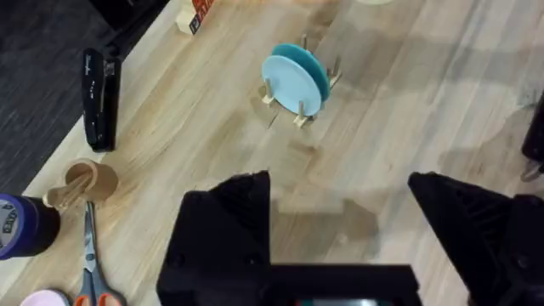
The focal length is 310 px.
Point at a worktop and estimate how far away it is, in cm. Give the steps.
Position in the image: (408, 127)
Edges: (55, 152), (519, 152)
Apparent size = 519 - 55 = 464 px
Actual size ≈ 78.6 cm
Depth = focal length × actual size / apparent size = 310 × 78.6 / 464 = 52.5 cm
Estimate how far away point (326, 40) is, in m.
0.58
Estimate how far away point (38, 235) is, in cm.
47.4
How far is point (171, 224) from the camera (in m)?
0.50
